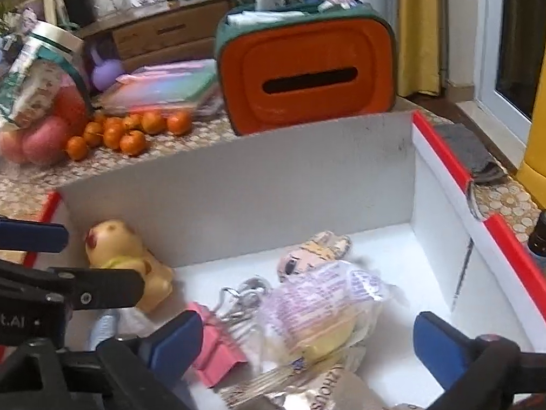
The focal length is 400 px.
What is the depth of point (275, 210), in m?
0.312
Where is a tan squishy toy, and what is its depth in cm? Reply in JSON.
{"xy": [112, 245], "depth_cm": 27.1}
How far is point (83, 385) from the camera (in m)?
0.077
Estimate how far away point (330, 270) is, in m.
0.228
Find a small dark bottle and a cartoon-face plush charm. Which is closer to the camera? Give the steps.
Small dark bottle: at (545, 235), depth ≈ 25.0 cm
Cartoon-face plush charm: at (325, 247), depth ≈ 29.4 cm
Depths: 25.0 < 29.4
Closer: small dark bottle
